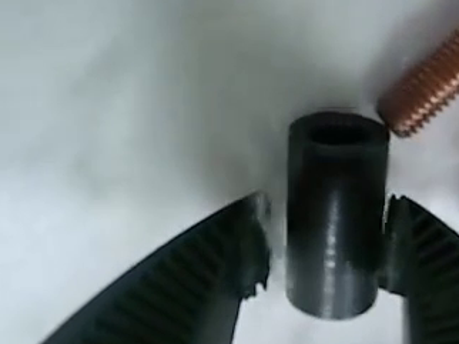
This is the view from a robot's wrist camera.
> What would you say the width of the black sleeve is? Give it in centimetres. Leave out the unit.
1.7
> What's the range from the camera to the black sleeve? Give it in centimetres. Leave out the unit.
10.9
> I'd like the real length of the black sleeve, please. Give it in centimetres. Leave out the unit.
3.8
